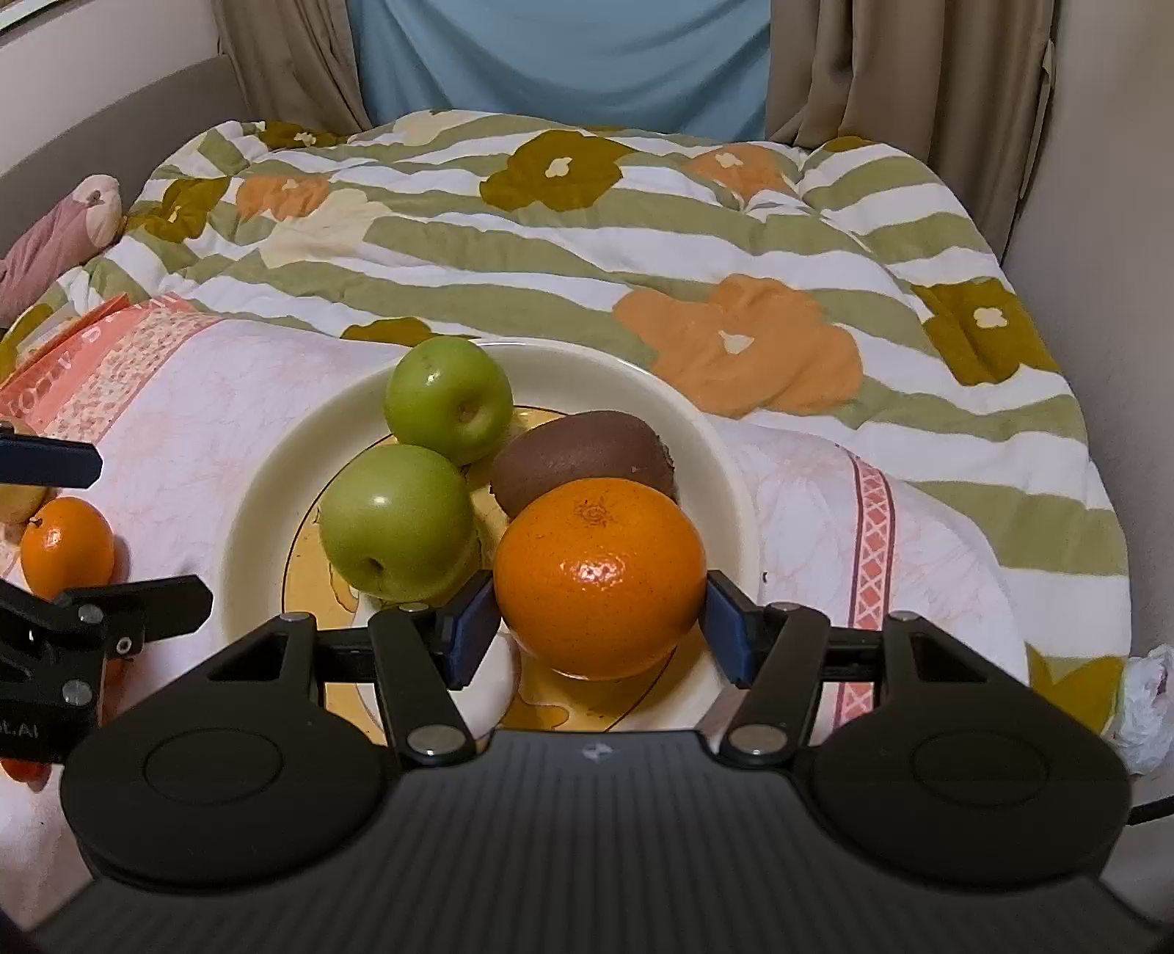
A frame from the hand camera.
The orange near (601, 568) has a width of 0.05 metres.
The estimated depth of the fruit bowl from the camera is 0.19 metres.
